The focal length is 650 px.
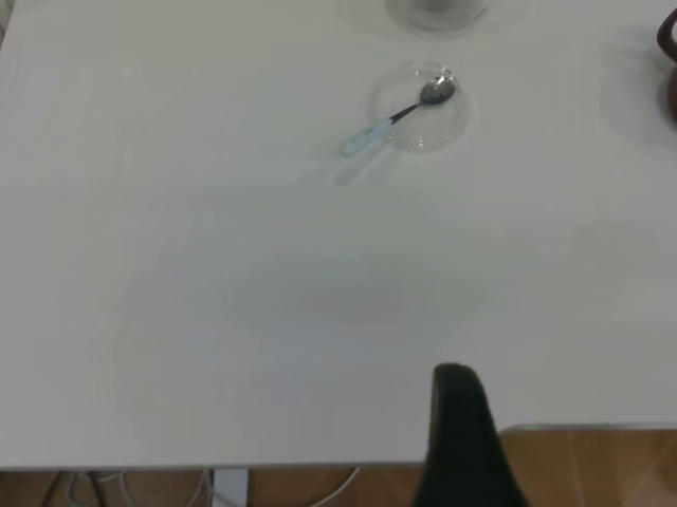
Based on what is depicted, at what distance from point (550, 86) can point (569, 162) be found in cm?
8.1

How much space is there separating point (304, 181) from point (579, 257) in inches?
9.03

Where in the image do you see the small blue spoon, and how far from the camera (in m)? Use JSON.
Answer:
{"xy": [437, 91], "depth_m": 0.577}

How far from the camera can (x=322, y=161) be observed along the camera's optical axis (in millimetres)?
551

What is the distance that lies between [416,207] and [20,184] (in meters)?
0.327

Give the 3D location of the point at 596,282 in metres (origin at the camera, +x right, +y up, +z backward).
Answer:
(0.193, -0.017, -0.503)

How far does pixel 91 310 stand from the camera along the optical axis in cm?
49.4

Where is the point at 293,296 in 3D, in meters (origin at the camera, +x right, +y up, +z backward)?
(-0.040, -0.027, -0.498)

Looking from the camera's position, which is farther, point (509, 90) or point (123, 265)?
point (509, 90)

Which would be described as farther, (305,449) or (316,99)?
(316,99)

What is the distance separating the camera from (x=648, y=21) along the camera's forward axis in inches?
24.25

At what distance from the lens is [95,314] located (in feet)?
1.617

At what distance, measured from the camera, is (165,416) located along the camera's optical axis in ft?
1.511

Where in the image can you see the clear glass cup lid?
(436, 124)

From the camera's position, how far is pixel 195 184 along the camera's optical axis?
0.541 m

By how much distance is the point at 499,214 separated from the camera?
0.528m

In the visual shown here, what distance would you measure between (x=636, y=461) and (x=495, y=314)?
99.4 centimetres

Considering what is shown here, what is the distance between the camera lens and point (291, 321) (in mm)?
490

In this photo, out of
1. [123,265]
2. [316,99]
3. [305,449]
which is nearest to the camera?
[305,449]
